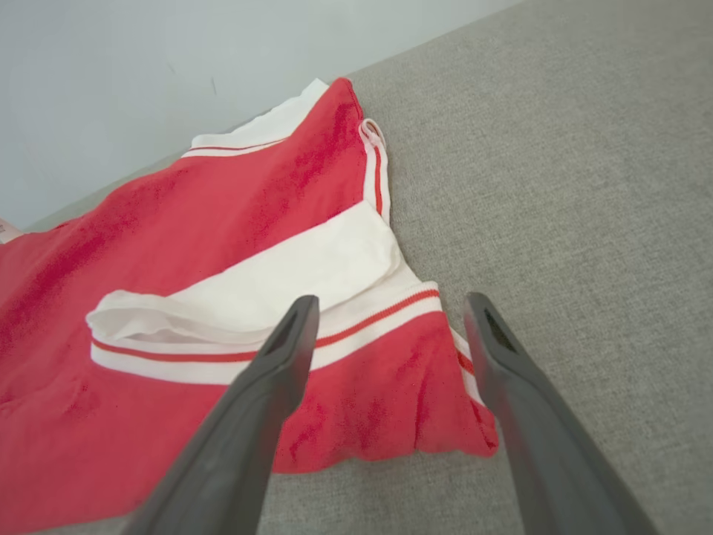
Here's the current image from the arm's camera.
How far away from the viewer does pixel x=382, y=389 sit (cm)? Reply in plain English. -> It's about 12.7cm away.
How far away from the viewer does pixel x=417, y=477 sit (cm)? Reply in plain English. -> It's about 11.6cm away.
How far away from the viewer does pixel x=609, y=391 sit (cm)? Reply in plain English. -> It's about 10.6cm away.
